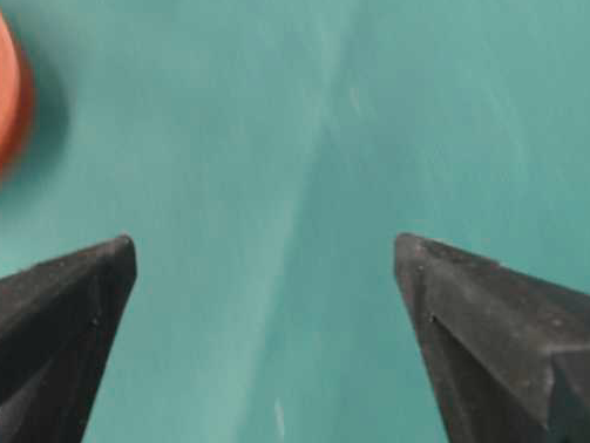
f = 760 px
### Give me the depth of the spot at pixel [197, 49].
0.255 meters.

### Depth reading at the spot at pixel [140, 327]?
0.235 meters.

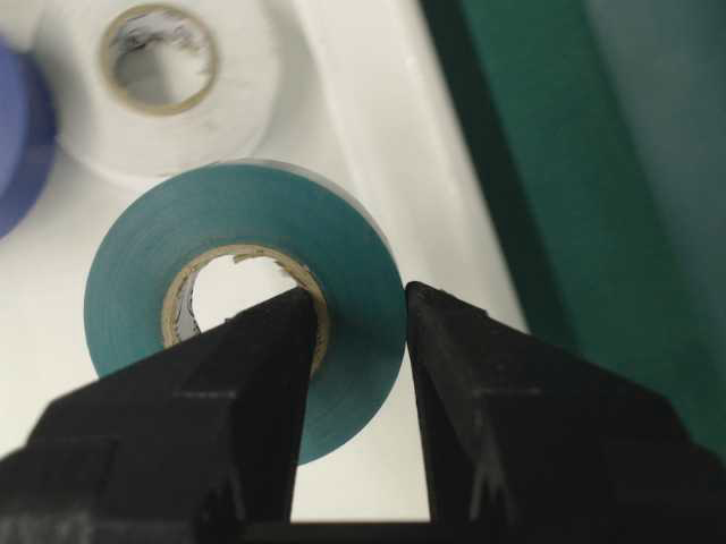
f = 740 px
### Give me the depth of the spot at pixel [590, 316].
0.271 meters.

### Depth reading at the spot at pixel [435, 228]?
0.236 meters.

